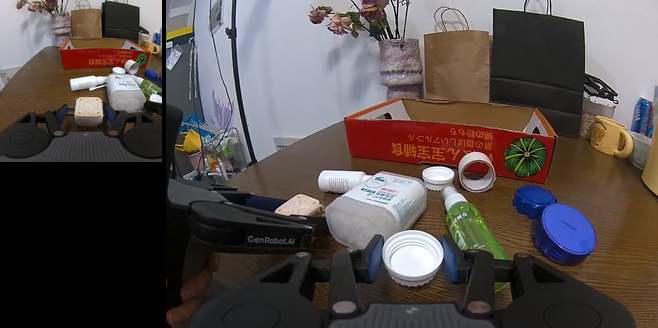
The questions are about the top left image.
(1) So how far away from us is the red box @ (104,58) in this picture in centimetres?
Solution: about 29.4 cm
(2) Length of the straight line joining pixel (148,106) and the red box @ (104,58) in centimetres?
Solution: about 20.9 cm
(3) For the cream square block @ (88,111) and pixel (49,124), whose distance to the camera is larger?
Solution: the cream square block @ (88,111)
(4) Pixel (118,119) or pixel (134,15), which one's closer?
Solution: pixel (118,119)
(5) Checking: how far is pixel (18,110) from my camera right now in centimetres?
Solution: about 17.5 cm
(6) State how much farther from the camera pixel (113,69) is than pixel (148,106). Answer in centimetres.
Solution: about 14.5 cm
